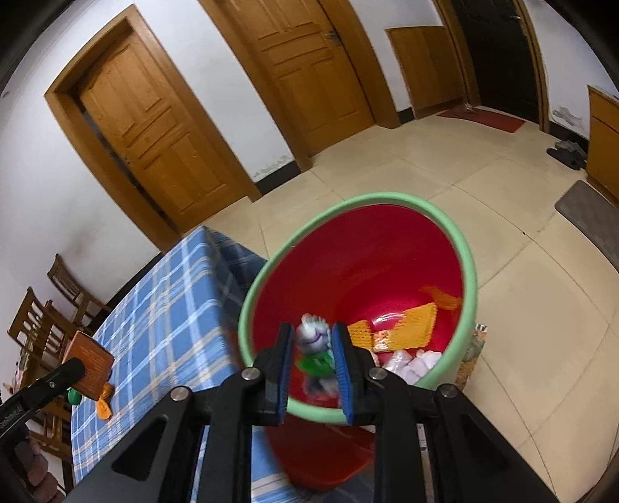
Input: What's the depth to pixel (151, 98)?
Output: ~114.7 cm
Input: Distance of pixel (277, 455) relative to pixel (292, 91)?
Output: ~204.6 cm
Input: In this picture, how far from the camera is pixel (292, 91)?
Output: ~148.5 cm
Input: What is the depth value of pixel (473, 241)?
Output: ~75.3 cm
